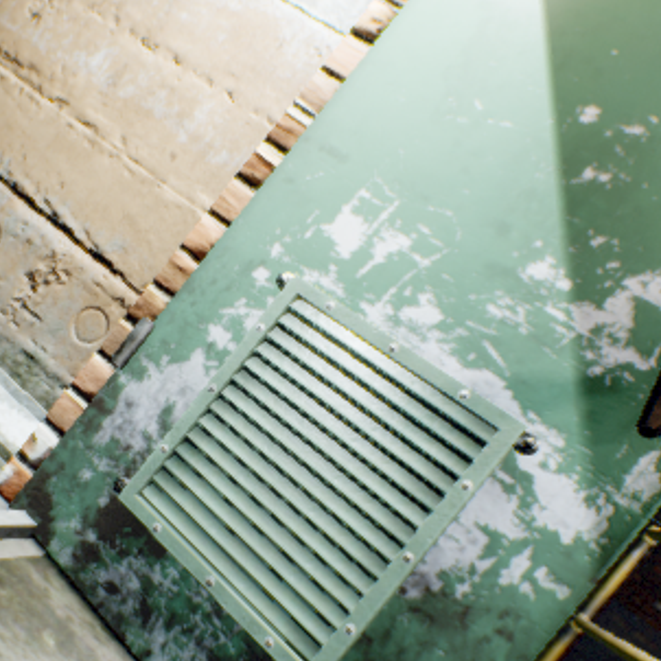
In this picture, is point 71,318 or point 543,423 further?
point 71,318

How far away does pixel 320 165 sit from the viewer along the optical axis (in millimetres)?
1705

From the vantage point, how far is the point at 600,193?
4.92 feet

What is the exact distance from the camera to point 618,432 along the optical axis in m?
1.32

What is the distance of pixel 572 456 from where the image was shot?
52.0 inches

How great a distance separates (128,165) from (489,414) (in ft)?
4.64

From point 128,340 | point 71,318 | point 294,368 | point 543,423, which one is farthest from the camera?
point 71,318

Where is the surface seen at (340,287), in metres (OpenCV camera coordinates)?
(0.01, -0.09, 1.57)

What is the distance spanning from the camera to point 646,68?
157 cm

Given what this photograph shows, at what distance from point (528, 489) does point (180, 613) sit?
734mm

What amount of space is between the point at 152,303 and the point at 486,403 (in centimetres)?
84

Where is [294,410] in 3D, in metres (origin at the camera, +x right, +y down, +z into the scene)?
(-0.08, 0.17, 1.49)

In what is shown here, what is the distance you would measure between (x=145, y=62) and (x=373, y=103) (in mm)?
939

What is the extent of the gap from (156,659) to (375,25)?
157cm

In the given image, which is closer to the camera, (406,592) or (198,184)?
(406,592)

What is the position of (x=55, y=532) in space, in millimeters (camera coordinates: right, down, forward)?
(-644, 475, 1527)

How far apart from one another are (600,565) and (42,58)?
7.30 feet

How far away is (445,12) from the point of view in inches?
69.6

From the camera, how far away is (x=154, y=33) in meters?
2.30

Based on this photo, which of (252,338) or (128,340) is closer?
(252,338)

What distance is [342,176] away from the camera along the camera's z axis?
1.68 m

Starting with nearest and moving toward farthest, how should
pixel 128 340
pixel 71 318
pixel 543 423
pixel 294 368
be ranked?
pixel 543 423 < pixel 294 368 < pixel 128 340 < pixel 71 318

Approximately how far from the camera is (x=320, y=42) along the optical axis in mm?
2209
